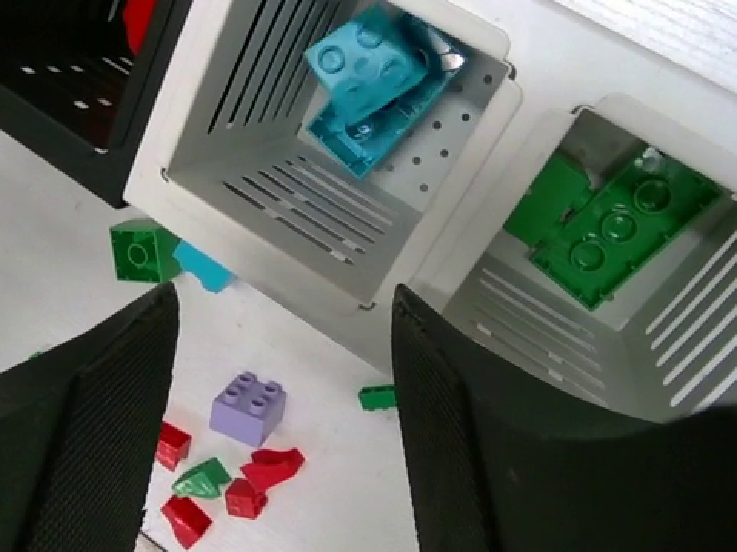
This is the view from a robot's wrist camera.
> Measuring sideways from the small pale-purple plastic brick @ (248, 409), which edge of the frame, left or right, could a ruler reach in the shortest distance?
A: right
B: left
B
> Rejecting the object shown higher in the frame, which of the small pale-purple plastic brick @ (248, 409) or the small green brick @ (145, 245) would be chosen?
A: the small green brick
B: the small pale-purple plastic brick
B
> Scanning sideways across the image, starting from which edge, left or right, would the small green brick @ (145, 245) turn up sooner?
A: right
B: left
B
